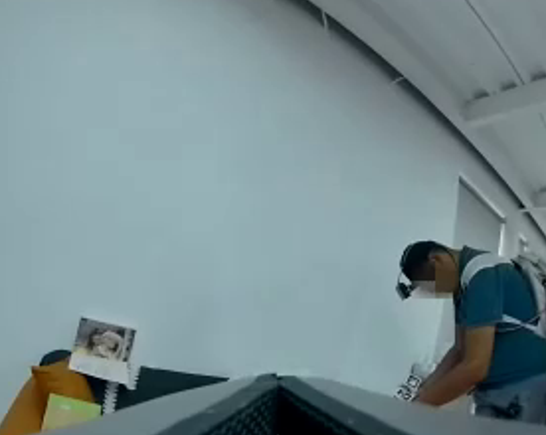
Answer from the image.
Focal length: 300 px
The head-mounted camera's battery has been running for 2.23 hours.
Based on this photo, what's the distance between pixel (x=224, y=313) and the book at (x=68, y=410), in inches? Number only.
27.7

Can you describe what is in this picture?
A person in a dark teal shirt with a camera strapped to their head leans over beside a large pale wall, with a picture card, something orange and a yellow-green item at the lower left.

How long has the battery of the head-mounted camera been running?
It has been running for 2.23 hours.

